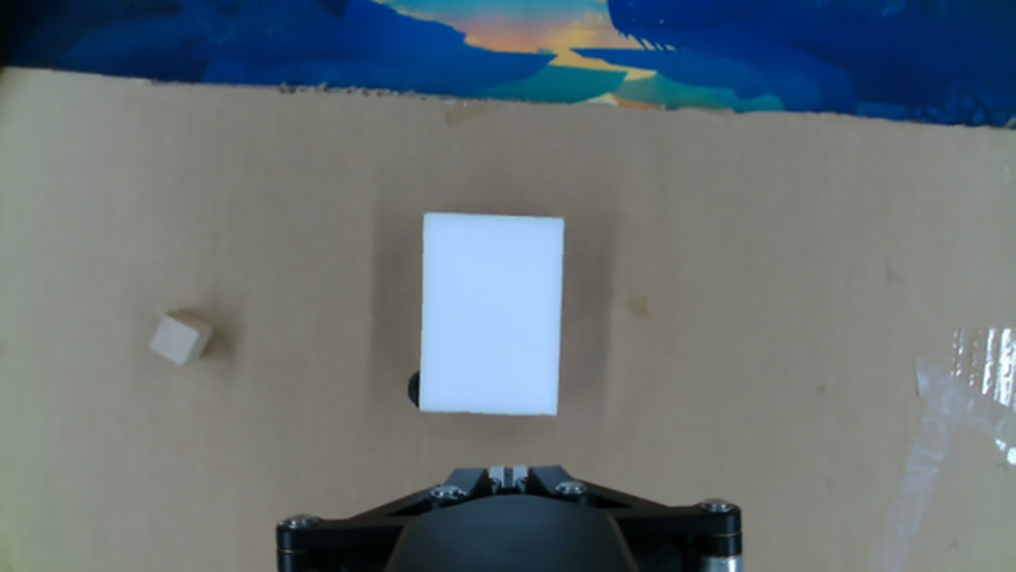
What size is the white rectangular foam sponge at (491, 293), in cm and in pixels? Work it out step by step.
True size ~ 9.8 cm
Edges: (487, 413), (494, 217)
Apparent size = sqrt((494 - 487)**2 + (413 - 217)**2) = 196 px
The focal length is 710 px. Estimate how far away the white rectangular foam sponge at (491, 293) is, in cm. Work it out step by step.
Distance from the camera = focal length * true size / apparent size = 710 * 9.8 / 196 = 35.5 cm
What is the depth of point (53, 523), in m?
0.390
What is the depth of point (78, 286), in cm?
37.9
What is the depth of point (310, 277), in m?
0.382
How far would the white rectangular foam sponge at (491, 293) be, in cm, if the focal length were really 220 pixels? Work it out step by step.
Distance from the camera = focal length * true size / apparent size = 220 * 9.8 / 196 = 11.0 cm
